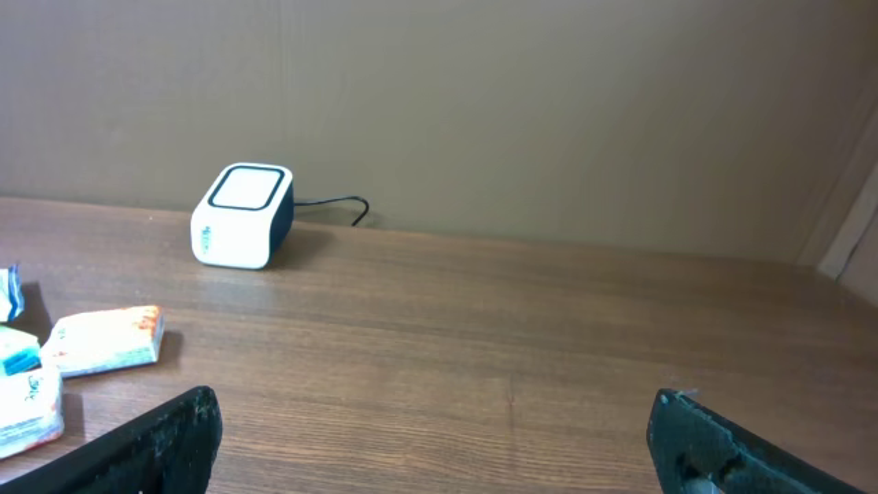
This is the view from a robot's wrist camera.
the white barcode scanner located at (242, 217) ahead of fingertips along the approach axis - 0.382m.
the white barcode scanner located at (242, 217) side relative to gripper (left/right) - Left.
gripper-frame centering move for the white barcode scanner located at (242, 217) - 0.214m to the left and 0.103m down.
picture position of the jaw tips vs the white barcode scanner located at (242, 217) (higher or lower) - Lower.
